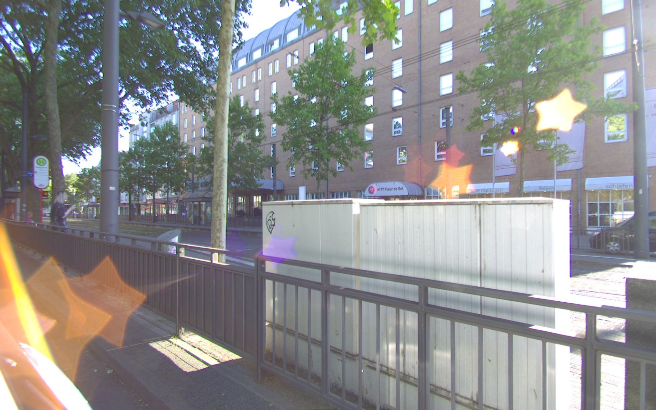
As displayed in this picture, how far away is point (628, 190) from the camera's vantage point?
70.7 feet

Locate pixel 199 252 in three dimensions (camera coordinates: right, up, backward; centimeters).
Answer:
(-410, -157, -1126)

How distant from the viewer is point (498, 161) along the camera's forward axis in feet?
72.6

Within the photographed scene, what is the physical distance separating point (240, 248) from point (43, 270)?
8057 mm

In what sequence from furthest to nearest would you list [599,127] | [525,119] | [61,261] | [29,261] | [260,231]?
1. [599,127]
2. [525,119]
3. [29,261]
4. [61,261]
5. [260,231]

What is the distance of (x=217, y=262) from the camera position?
953 centimetres

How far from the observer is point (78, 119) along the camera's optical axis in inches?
769

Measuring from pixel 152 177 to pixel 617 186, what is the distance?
140 feet

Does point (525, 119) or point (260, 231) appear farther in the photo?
point (525, 119)

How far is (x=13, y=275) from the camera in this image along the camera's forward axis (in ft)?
26.1

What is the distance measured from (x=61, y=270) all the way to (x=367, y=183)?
29412mm

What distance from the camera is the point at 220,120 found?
4191mm

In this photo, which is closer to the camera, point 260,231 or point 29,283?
point 260,231

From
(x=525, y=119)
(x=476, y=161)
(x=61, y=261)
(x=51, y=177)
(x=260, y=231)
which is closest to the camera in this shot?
(x=260, y=231)

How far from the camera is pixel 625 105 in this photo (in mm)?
11007

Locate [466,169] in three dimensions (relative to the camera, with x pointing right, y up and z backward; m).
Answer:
(11.86, 2.76, -28.11)

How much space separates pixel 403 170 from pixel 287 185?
16753 millimetres

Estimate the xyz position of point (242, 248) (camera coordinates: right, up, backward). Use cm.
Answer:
(-362, -195, -1536)

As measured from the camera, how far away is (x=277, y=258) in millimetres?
11630

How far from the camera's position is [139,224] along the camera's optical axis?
37907mm

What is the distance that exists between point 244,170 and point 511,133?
22910 mm

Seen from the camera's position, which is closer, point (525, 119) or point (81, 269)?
point (81, 269)

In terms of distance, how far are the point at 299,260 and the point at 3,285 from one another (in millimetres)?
7283
